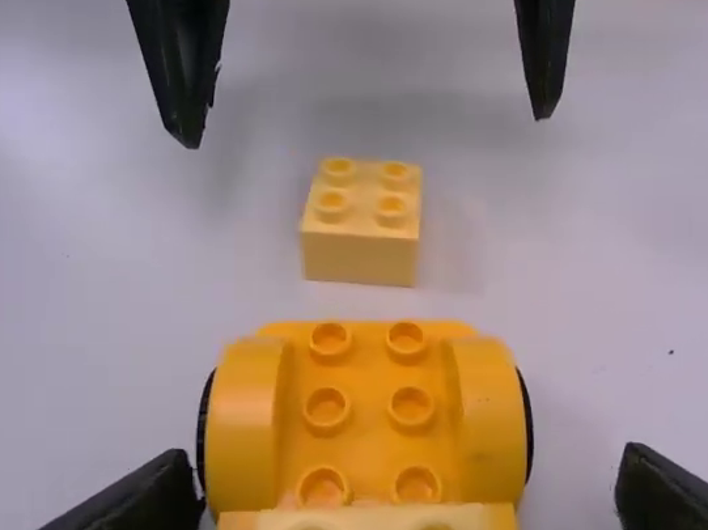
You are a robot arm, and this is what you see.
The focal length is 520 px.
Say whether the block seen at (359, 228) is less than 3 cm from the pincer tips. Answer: No
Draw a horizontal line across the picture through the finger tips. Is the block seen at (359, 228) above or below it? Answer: Above
